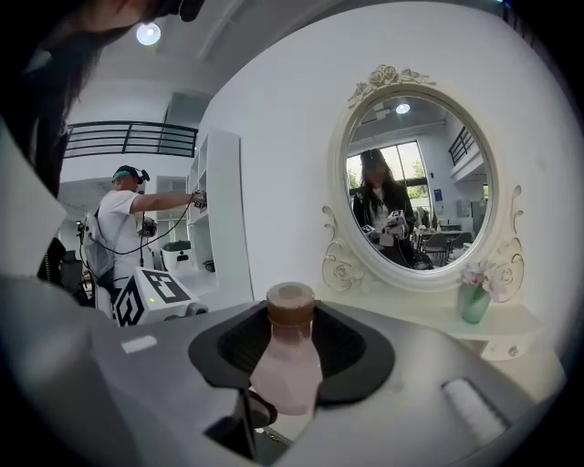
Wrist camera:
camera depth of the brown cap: 9.0 cm.
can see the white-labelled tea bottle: No.
